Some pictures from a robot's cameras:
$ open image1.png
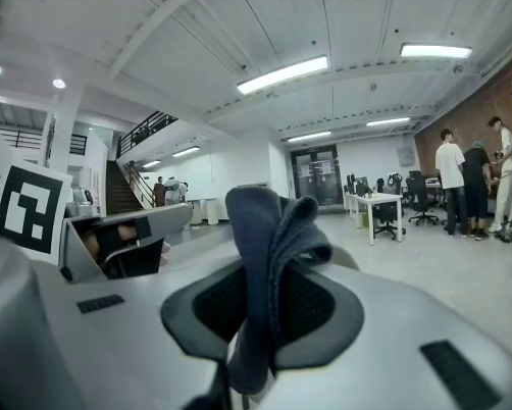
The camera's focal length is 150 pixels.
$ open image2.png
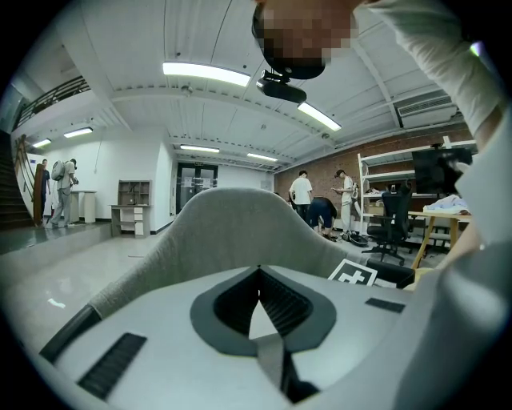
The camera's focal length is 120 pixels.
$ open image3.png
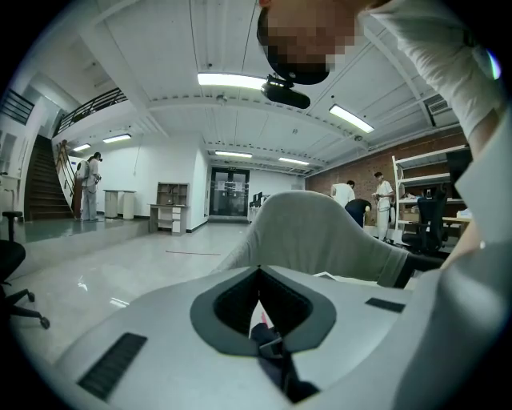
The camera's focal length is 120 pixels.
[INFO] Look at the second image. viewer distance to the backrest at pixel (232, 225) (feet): 0.9
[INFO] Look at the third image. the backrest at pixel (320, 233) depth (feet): 1.1
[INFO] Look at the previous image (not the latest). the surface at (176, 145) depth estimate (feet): 11.7
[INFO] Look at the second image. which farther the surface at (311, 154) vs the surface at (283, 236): surface at (311, 154)
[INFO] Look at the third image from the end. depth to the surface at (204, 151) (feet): 15.2
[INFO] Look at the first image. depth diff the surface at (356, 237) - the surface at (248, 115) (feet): -1.4
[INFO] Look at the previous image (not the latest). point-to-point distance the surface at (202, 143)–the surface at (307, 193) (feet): 11.7
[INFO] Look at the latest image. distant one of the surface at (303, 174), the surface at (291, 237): surface at (303, 174)
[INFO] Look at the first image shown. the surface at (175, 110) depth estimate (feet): 7.6
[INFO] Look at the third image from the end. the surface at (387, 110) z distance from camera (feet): 9.1
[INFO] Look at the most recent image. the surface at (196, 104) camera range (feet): 5.8
